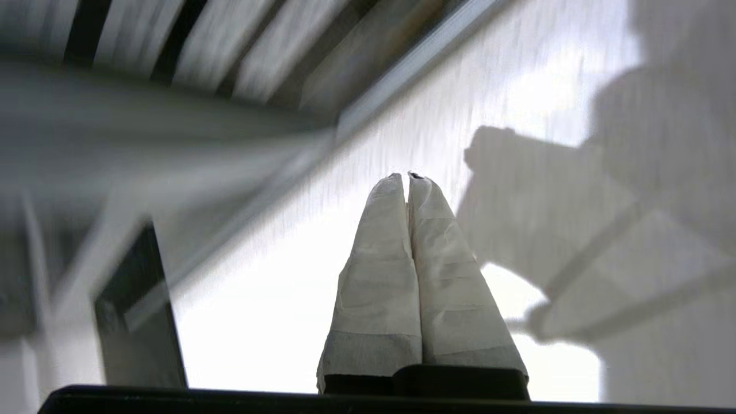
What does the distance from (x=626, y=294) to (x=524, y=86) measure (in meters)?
0.09

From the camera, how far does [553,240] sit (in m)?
0.15

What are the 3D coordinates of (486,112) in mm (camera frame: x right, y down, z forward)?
(53, -44, 171)

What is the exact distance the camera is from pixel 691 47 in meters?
0.12

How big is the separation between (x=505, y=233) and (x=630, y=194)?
0.161ft

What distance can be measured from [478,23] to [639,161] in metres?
0.09

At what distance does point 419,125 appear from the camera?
0.19m

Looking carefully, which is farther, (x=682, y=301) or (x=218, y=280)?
(x=218, y=280)

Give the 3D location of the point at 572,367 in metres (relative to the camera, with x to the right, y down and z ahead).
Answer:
(0.081, 0.064, 0.149)

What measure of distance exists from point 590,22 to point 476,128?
0.193 ft

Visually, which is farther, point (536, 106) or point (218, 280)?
point (218, 280)

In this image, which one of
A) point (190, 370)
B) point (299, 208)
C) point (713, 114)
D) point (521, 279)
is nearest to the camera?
point (713, 114)

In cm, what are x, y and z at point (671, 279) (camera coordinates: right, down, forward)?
(10.4, 2.5, 12.8)

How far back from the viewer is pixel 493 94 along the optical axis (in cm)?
16.9

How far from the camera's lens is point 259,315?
294 millimetres

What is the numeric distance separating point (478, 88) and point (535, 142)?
0.04 metres

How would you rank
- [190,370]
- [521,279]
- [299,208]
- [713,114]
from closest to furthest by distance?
1. [713,114]
2. [521,279]
3. [299,208]
4. [190,370]

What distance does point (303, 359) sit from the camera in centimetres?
26.0

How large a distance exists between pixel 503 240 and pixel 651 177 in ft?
0.19

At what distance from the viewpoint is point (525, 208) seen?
16.0 cm

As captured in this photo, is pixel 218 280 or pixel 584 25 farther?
pixel 218 280

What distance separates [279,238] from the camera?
0.28 metres

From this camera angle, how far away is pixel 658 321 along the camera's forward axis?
13.0cm
